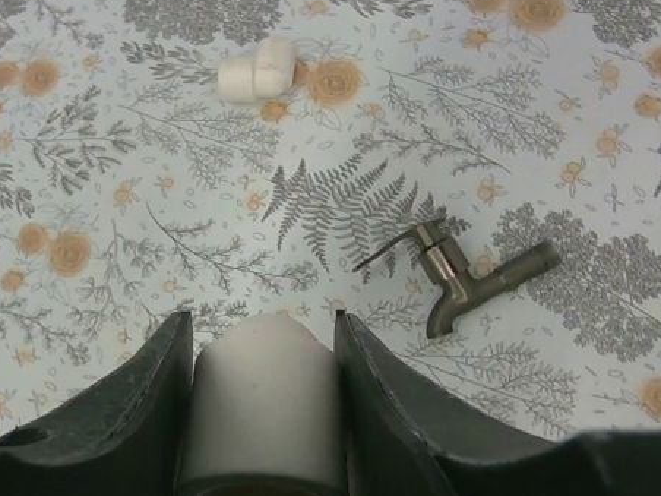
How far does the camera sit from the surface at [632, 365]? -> Approximately 401 mm.
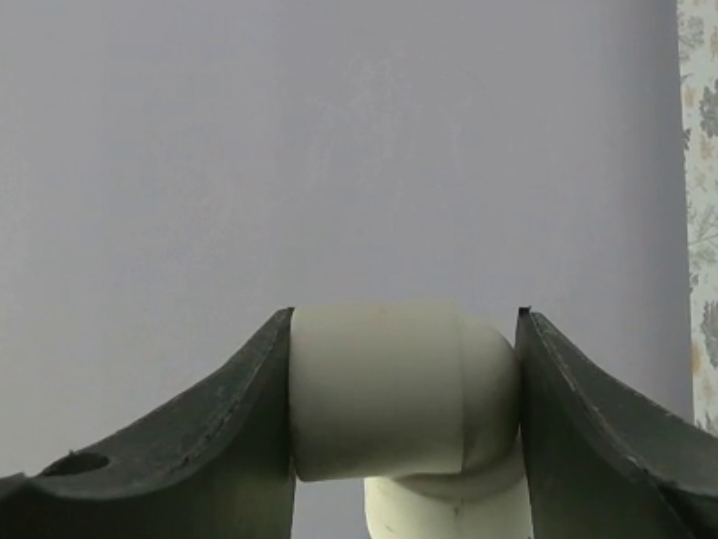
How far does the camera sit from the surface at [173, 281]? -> Approximately 700 mm.
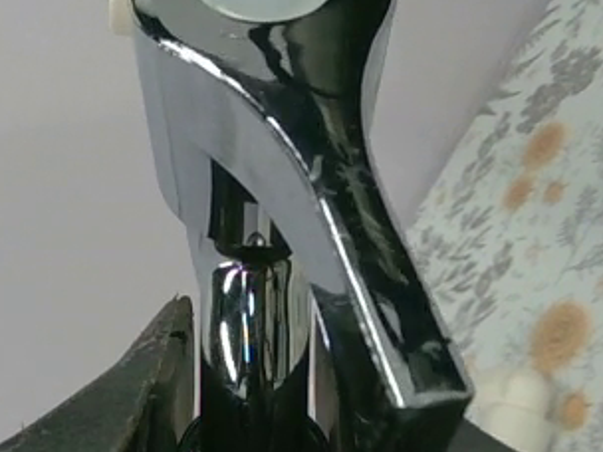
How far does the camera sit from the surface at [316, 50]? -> Approximately 86 mm.
